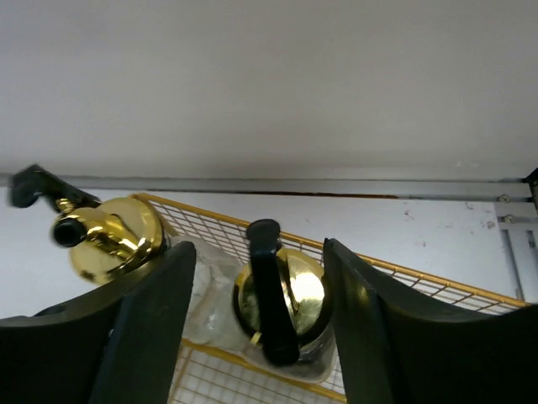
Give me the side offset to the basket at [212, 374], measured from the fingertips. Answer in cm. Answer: left: 6.1 cm
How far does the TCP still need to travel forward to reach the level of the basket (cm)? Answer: 1.1 cm
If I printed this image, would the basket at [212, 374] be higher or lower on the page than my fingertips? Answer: lower
